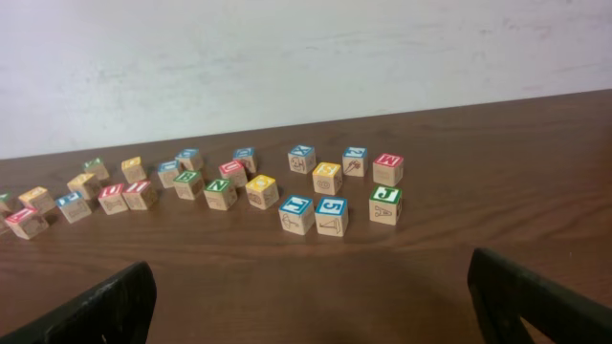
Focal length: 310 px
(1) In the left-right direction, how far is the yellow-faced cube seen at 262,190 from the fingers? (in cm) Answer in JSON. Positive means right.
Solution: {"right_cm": -5.2}
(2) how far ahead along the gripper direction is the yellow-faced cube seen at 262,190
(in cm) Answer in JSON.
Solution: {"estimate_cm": 26.8}
